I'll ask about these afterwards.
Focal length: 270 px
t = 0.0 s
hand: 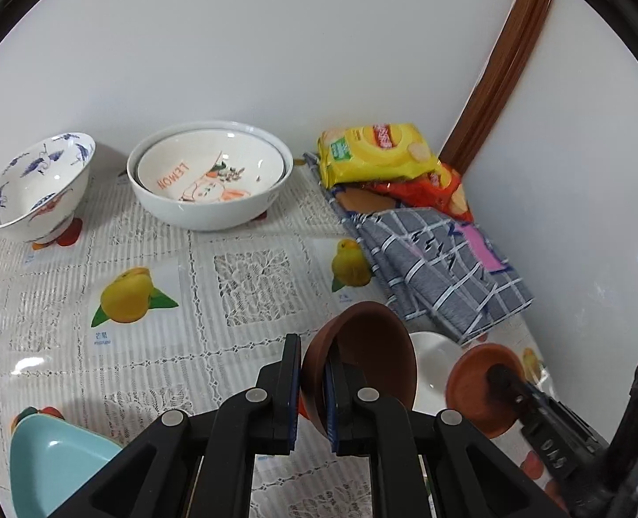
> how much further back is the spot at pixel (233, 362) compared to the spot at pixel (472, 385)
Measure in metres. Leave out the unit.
0.044
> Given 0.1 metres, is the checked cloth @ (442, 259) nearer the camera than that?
no
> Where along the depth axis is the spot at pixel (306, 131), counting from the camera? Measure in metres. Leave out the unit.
0.417
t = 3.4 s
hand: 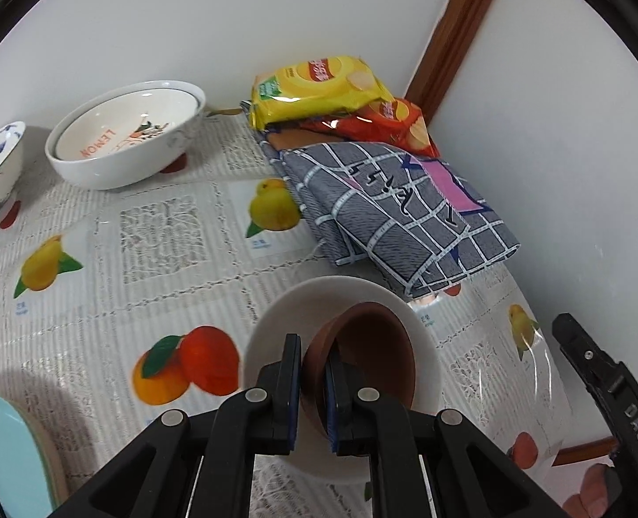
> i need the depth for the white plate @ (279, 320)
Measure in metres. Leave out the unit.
0.145
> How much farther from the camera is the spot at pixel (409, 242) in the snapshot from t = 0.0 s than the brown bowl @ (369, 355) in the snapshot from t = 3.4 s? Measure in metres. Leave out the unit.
0.196
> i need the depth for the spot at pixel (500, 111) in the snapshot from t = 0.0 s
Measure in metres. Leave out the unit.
0.436
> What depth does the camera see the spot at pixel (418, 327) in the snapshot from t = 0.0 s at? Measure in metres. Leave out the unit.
0.285
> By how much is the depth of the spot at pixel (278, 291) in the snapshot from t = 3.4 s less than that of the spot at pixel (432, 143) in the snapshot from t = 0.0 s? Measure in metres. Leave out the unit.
0.333
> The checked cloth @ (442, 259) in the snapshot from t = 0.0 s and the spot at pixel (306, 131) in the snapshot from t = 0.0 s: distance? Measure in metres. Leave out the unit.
0.292
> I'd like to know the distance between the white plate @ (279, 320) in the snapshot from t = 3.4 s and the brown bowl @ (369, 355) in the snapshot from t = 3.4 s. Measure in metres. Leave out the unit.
0.053
